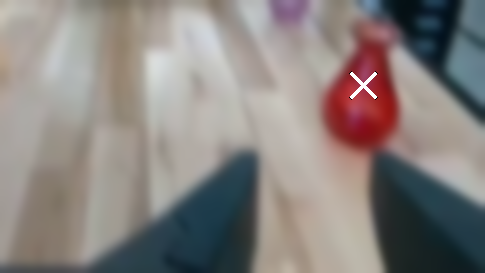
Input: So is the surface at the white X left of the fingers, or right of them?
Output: right
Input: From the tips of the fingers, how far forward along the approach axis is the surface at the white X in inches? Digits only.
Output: 11.2
